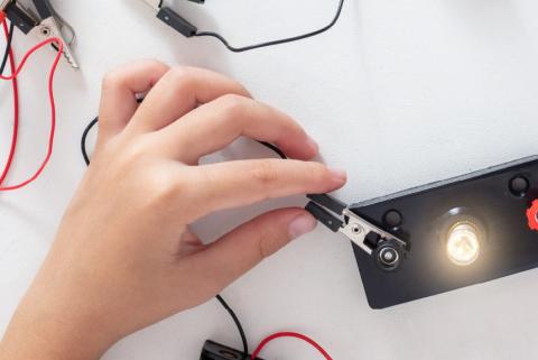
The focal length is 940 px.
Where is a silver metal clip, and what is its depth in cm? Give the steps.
Position in the image: (54, 31)
Edge pixels: (40, 22), (79, 67)
Apparent size = √((79 - 40)² + (67 - 22)²) = 60 px
Real size ≈ 2.5 cm
Distance = focal length × real size / apparent size = 940 × 2.5 / 60 = 39.2 cm
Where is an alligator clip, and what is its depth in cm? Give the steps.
Position in the image: (359, 230)
Edge pixels: (308, 196), (401, 259)
Apparent size = √((401 - 308)² + (259 - 196)²) = 112 px
Real size ≈ 4.7 cm
Distance = focal length × real size / apparent size = 940 × 4.7 / 112 = 39.4 cm
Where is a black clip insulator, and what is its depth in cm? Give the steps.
Position in the image: (328, 202)
Edge pixels: (306, 195), (344, 209)
Apparent size = √((344 - 306)² + (209 - 195)²) = 40 px
Real size ≈ 1.7 cm
Distance = focal length × real size / apparent size = 940 × 1.7 / 40 = 40.0 cm
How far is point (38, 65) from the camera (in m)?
0.418
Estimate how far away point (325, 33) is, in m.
0.403
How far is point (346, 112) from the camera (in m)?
0.405
